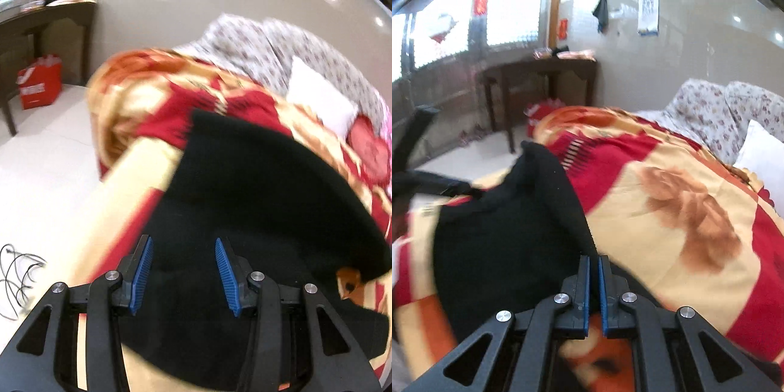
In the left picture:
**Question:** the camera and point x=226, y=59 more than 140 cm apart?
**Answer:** no

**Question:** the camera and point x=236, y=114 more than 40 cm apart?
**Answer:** no

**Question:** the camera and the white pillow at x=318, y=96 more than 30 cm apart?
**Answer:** yes

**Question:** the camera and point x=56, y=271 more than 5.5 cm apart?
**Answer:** yes

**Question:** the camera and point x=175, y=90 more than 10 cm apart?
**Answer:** yes

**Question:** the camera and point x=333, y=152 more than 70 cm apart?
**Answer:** no

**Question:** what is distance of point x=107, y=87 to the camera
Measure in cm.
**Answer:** 30.3 cm or so.

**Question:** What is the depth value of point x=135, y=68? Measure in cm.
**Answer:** It's about 32.7 cm away.

